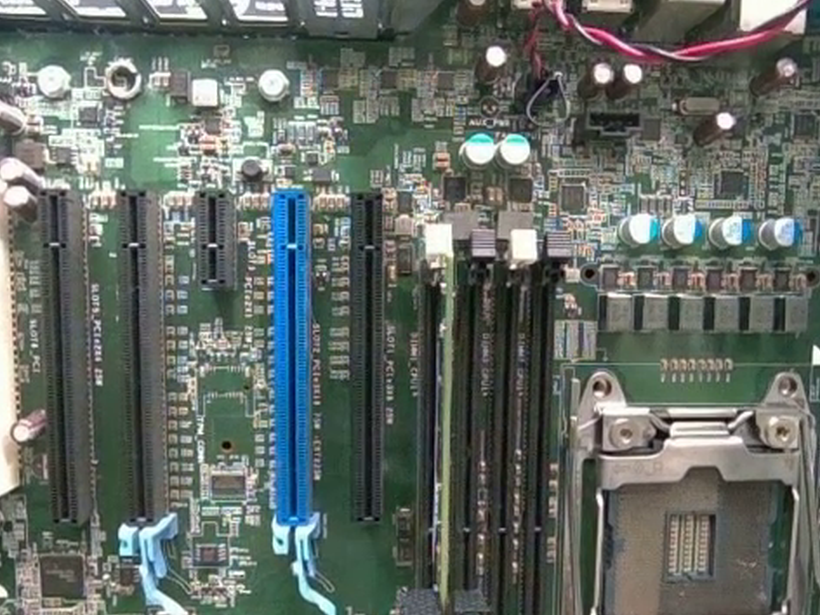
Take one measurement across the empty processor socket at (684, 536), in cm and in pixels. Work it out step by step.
Real span ≈ 7.8 cm
Edge pixels: (562, 535), (816, 538)
Span in pixels = √((816 − 562)² + (538 − 535)²) = 254 px
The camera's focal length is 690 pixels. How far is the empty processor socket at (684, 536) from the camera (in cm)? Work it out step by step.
Depth = focal length × real span ÷ span in pixels = 690 × 7.8 ÷ 254 = 21.2 cm
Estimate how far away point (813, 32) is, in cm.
19.4
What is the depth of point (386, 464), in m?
0.198
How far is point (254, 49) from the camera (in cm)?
18.6
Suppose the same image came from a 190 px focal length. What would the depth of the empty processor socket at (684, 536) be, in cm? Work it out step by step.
Depth = focal length × real span ÷ span in pixels = 190 × 7.8 ÷ 254 = 5.8 cm
